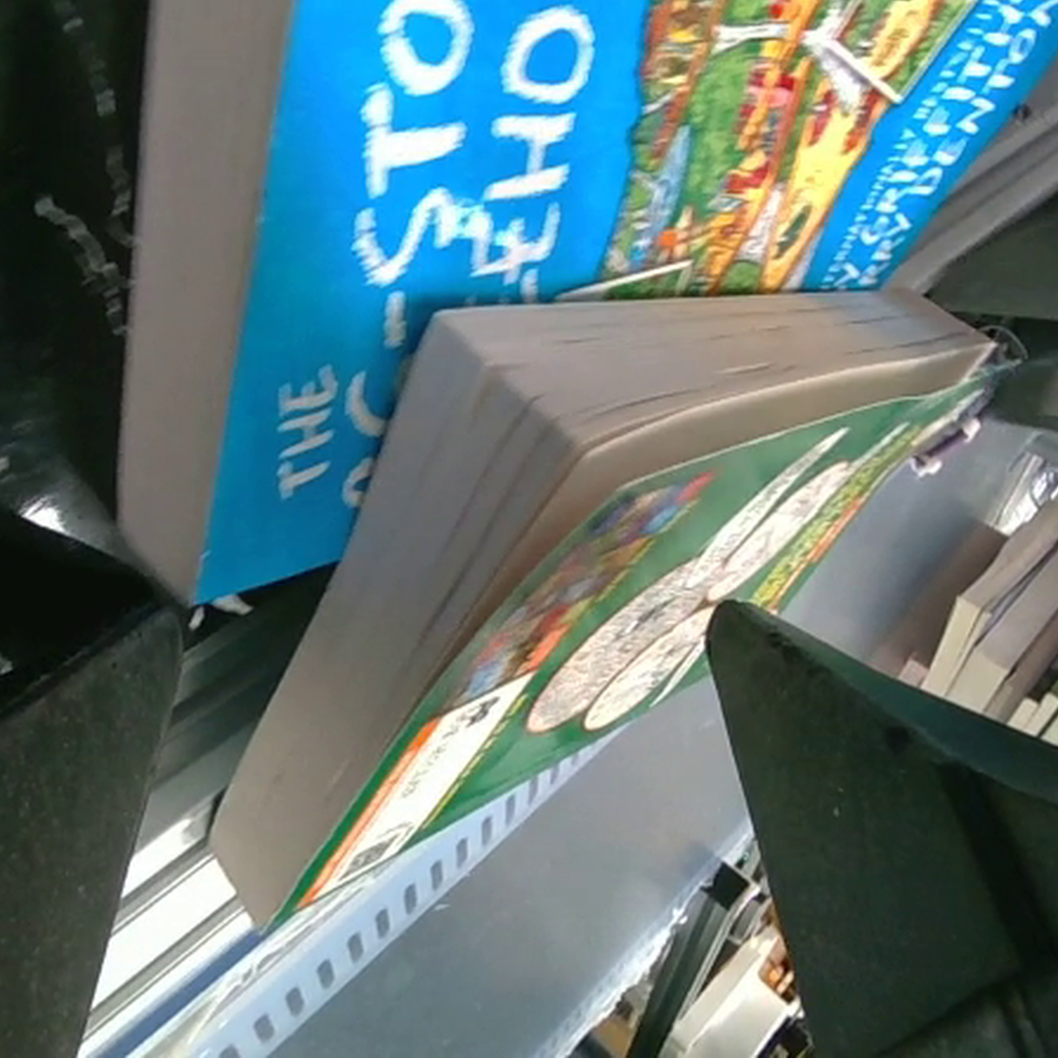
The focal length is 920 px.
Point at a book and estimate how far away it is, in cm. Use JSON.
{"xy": [601, 468], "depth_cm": 11.6}
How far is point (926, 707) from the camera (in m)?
0.098
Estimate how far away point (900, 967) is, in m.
0.088
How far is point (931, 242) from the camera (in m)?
0.339
